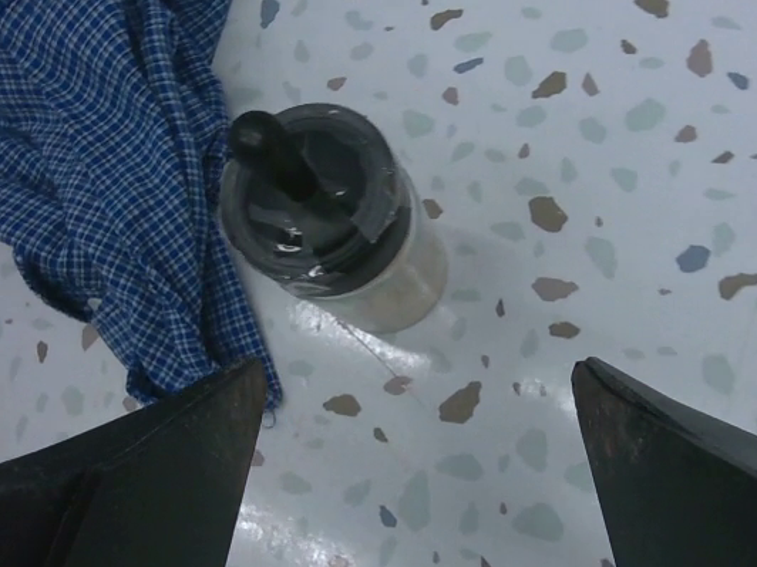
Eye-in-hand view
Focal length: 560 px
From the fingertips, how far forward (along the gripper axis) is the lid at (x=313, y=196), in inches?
2.3
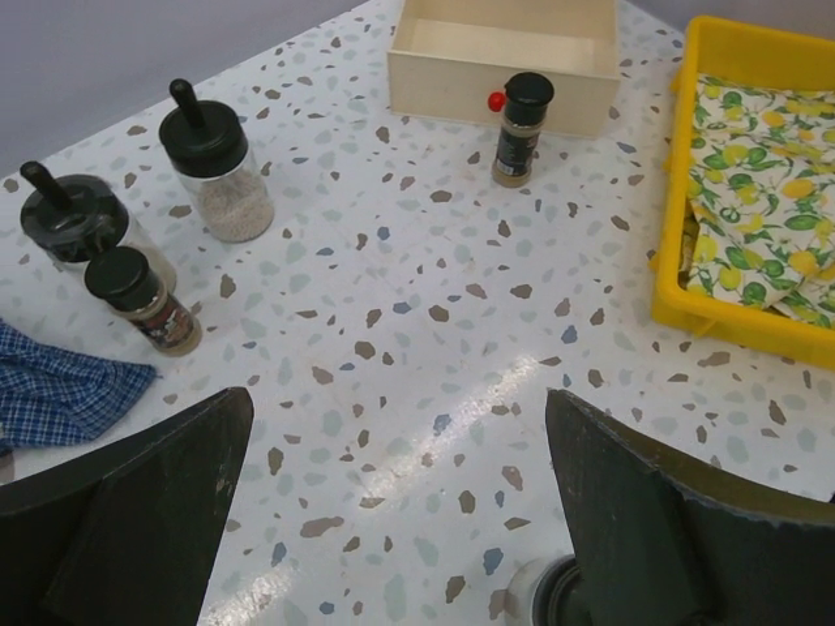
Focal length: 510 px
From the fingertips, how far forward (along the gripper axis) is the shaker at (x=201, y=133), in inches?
11.0
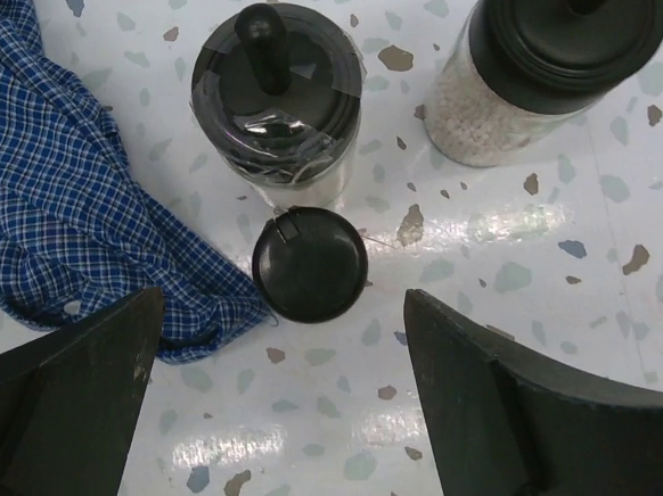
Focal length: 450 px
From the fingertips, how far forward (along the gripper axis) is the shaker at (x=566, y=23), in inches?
2.8
